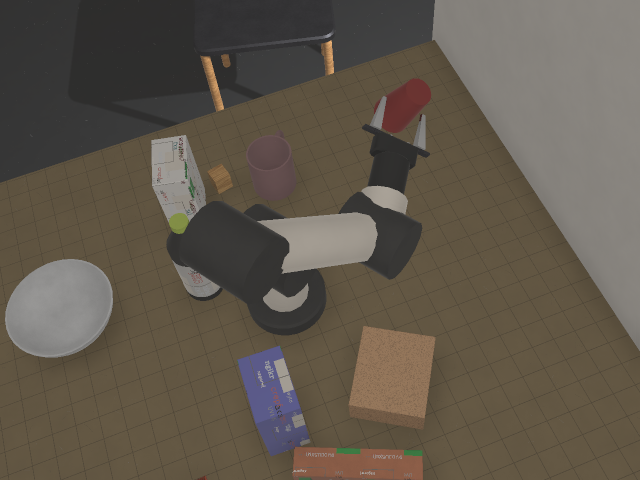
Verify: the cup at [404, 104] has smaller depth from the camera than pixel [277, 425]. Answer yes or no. no
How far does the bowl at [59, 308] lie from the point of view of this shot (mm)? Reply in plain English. The distance between the lens and the bowl at [59, 308] is 1317 mm.
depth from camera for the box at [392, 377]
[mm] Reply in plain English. The box at [392, 377] sits 1149 mm from the camera.
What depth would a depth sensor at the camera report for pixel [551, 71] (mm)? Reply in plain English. Pixel [551, 71] has a depth from the camera of 1167 mm.
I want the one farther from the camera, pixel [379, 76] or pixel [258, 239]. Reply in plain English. Out of pixel [379, 76] and pixel [258, 239], the one further from the camera is pixel [379, 76].
